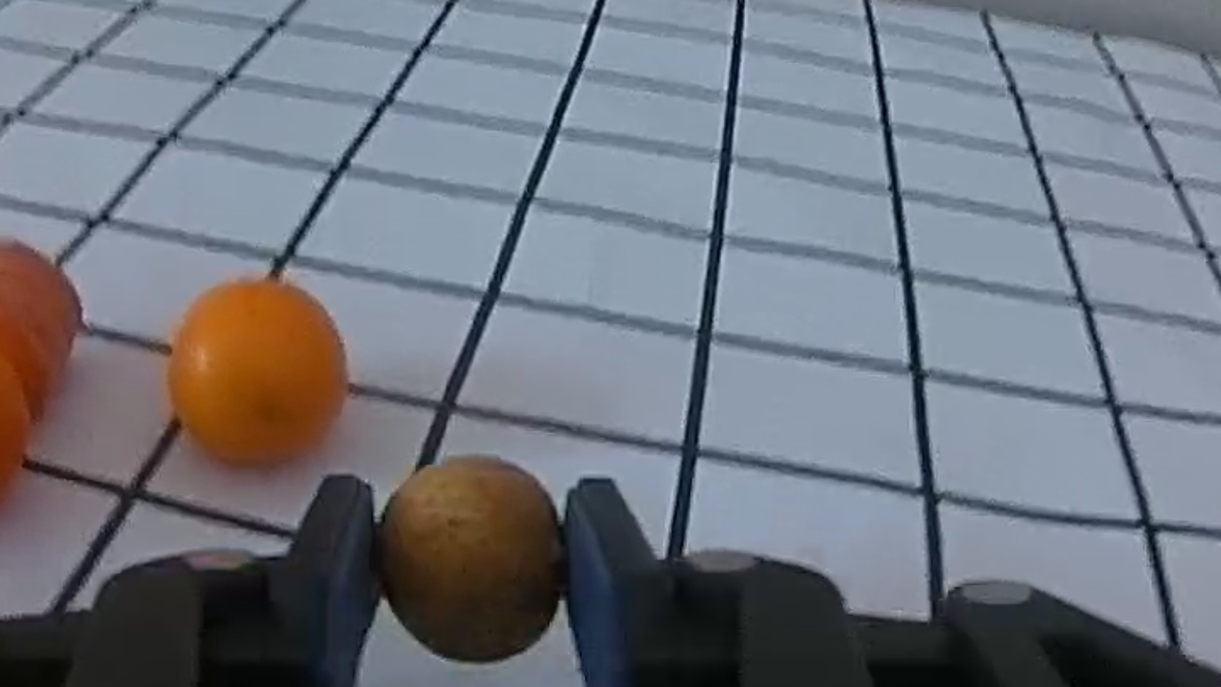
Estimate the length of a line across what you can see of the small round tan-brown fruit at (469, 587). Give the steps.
Real size ≈ 2.3 cm
Edge pixels: (469, 457), (469, 662)
Apparent size = 662 - 457 = 205 px
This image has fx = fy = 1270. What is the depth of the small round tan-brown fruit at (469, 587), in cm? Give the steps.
Depth = focal length * real size / apparent size = 1270 * 2.3 / 205 = 14.2 cm
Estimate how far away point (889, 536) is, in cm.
21.9
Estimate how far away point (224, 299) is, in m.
0.22
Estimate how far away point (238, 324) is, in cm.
21.7
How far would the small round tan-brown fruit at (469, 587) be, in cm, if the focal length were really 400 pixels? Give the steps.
Depth = focal length * real size / apparent size = 400 * 2.3 / 205 = 4.5 cm
